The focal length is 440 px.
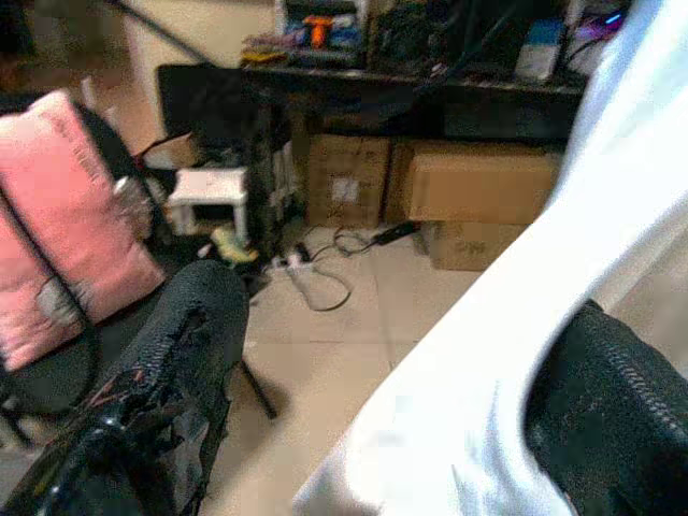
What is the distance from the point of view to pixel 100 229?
764 mm

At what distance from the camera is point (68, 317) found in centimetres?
73.4

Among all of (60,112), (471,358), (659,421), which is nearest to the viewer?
(659,421)

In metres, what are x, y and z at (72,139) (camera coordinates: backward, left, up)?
(-0.739, 0.469, 0.195)

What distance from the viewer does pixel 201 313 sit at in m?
0.076

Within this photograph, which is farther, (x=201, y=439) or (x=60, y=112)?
(x=60, y=112)

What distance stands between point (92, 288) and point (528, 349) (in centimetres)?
83.6

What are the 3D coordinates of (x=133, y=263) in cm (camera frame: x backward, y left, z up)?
(-82.7, 40.5, -2.2)

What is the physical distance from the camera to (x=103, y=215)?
2.525 feet

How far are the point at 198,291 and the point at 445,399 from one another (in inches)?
1.97

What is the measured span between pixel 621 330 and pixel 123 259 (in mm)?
867

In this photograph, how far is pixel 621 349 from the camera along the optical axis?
0.211 feet

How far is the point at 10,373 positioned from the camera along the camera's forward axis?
705 mm

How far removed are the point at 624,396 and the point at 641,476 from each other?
1.0cm

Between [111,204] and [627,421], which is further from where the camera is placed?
[111,204]

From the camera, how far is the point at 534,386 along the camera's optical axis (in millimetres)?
75

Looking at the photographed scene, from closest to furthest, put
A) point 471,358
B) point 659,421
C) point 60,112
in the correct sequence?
point 659,421, point 471,358, point 60,112

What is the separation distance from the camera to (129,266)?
819 mm

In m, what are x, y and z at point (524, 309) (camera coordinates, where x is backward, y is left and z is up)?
(-0.076, -0.032, -0.010)

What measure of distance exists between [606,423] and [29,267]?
0.809m

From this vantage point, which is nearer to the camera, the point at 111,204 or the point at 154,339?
the point at 154,339

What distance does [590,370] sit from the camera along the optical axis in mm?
67

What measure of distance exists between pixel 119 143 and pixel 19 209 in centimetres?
28.2
